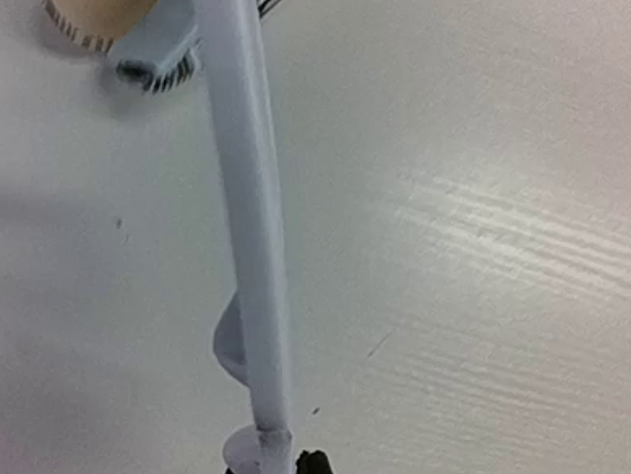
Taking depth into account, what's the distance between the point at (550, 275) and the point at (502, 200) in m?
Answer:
0.044
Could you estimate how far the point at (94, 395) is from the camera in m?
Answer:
0.231
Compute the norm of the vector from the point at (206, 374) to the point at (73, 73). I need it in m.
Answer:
0.154
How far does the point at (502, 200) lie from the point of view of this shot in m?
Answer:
0.253
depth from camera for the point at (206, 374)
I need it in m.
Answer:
0.236
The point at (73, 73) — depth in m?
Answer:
0.237
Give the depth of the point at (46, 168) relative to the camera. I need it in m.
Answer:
0.234
